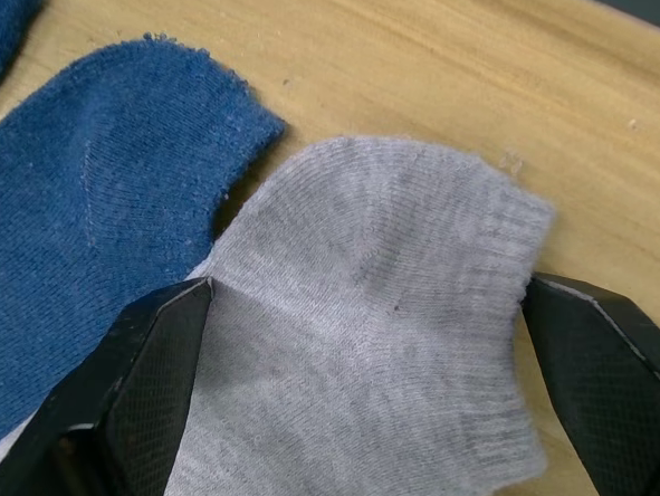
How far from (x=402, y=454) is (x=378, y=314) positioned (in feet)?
0.10

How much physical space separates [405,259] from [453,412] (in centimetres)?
3.4

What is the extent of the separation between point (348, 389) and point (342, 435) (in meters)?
0.01

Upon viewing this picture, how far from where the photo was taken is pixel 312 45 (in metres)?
0.11

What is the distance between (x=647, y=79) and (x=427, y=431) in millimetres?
100

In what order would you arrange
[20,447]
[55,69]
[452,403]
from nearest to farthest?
[20,447], [452,403], [55,69]

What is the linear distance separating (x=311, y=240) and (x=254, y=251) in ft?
0.04

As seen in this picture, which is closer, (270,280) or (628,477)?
(628,477)

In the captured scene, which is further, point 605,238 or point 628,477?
point 605,238

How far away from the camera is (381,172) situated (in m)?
0.10

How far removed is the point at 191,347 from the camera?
87 millimetres

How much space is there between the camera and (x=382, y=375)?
96 millimetres

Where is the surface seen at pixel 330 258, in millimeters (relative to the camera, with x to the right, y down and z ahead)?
(0, 3, 100)

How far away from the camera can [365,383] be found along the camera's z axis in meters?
0.10

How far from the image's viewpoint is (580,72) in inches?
4.26

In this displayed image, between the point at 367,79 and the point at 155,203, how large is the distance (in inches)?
2.43

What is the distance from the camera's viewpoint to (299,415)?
0.10 meters

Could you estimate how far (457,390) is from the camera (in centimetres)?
9.4

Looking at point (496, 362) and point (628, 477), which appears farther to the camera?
point (496, 362)

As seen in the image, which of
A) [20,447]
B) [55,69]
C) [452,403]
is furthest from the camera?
[55,69]

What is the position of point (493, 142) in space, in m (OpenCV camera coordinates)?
(0.040, -0.026, 0.108)

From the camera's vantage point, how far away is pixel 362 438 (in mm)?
96

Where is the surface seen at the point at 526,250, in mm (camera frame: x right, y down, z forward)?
(43, 1, 95)
